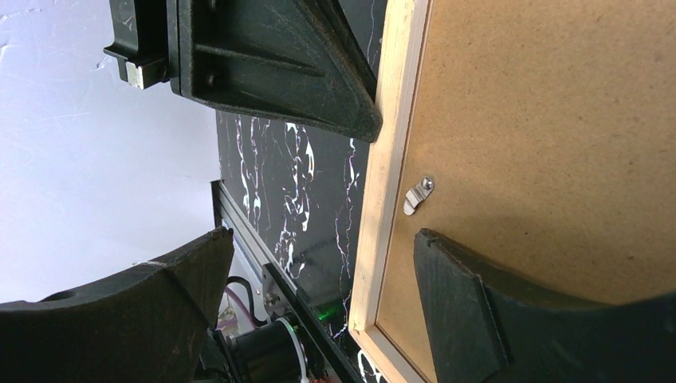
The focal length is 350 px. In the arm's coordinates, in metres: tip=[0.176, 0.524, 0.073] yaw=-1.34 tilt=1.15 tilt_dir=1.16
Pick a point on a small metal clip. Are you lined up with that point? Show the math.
Small metal clip: at (418, 191)
Going straight down, the gripper lands at: (379, 222)
Gap right in the image: about 0.017 m
Gap up in the image: about 0.019 m
Image right, in the arm's axes = (cos(yaw), sin(yaw)) = (cos(-1.34), sin(-1.34)) = (0.229, -0.973)
Image up, in the arm's axes = (-sin(yaw), cos(yaw)) = (0.973, 0.229)
Move = gap right * image right + gap up * image up = 0.017 * (0.229, -0.973) + 0.019 * (0.973, 0.229) = (0.022, -0.012) m
Target = tip + move = (0.176, 0.524) + (0.022, -0.012) = (0.198, 0.512) m
Length of the move = sqrt(0.022^2 + (-0.012)^2) = 0.025 m
Lined up (within 0.02 m)? 0.025 >= 0.02, so no
